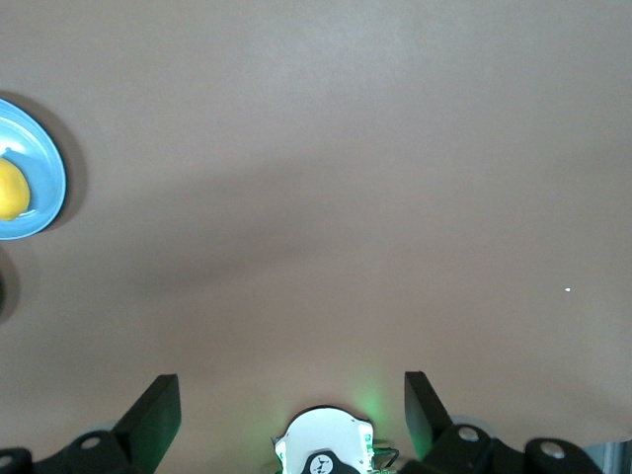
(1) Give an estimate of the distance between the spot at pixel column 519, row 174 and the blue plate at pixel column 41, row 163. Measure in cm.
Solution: Looks like 69.3 centimeters.
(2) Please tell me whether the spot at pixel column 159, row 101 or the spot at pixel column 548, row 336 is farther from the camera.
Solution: The spot at pixel column 548, row 336 is the farther one.
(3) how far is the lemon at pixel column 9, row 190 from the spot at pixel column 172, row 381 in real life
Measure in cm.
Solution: approx 50.1 centimeters
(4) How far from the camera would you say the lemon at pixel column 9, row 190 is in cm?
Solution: That's 49.1 centimeters.
